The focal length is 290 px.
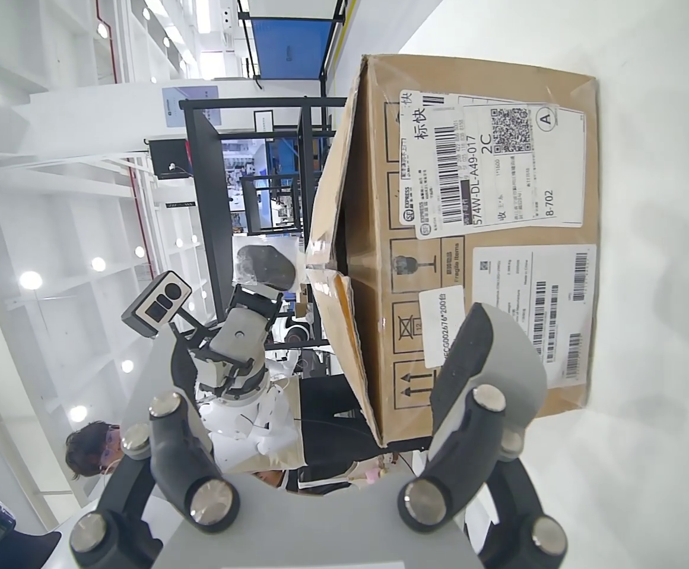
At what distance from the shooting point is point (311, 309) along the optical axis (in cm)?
105.0

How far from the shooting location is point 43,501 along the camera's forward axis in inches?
106.75

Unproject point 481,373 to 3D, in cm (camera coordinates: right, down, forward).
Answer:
(3.7, 2.5, 7.8)

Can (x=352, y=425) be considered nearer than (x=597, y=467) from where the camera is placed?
No

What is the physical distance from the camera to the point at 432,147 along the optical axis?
0.172m

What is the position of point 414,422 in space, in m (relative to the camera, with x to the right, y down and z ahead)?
(0.045, 0.092, 0.188)

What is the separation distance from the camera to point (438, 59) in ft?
0.547

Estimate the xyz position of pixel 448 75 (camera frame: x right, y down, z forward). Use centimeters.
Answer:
(6.1, -12.3, 16.9)

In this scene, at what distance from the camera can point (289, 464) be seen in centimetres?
96.8

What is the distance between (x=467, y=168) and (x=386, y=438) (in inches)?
7.06

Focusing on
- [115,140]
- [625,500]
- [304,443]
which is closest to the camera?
[625,500]

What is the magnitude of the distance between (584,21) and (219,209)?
3.261 feet

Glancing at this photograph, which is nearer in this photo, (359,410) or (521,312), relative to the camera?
(521,312)

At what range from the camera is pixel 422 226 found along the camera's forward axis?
0.576 feet

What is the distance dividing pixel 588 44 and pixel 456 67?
107mm

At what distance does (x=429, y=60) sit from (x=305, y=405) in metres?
1.052

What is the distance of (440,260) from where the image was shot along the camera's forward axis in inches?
7.08

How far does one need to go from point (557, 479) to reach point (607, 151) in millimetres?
261

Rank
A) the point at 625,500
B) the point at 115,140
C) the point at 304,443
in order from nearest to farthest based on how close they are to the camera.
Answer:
the point at 625,500 → the point at 304,443 → the point at 115,140

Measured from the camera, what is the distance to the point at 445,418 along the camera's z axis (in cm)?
8.2

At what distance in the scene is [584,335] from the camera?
8.02 inches

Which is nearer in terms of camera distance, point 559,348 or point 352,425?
point 559,348
